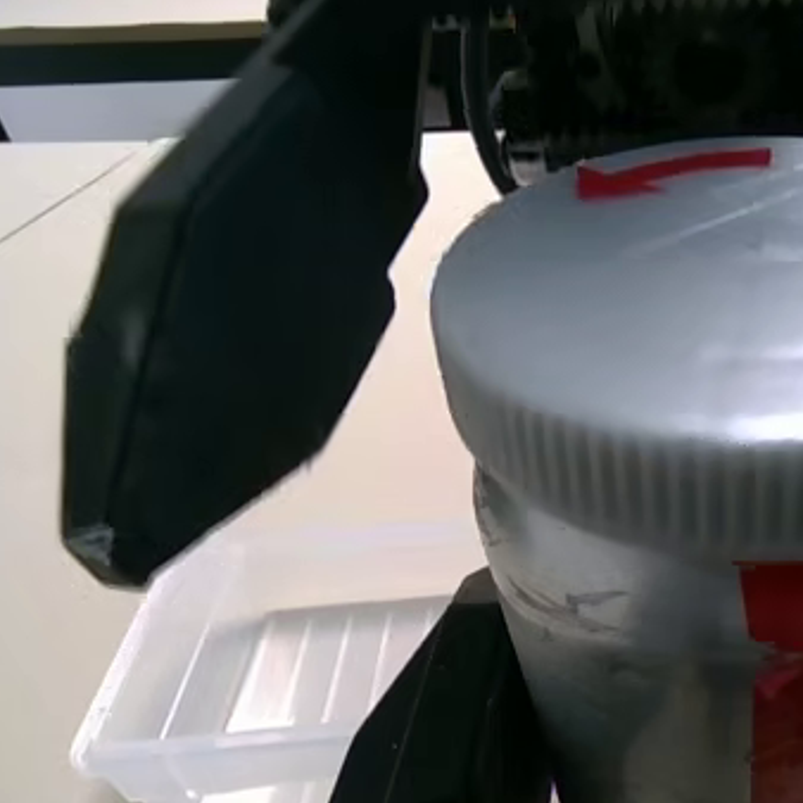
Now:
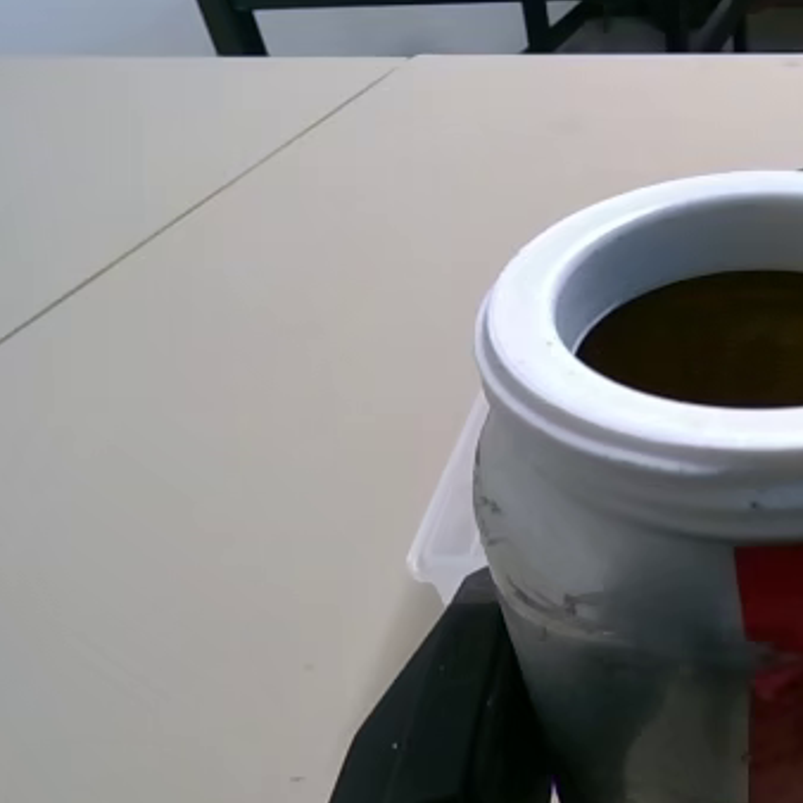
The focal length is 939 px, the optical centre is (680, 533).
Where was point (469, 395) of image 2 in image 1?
hidden
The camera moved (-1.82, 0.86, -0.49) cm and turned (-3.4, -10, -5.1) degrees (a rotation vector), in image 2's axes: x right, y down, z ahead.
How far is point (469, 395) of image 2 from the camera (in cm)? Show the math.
In image 1: hidden, so can't triangulate
Depth ≈ 37.1 cm
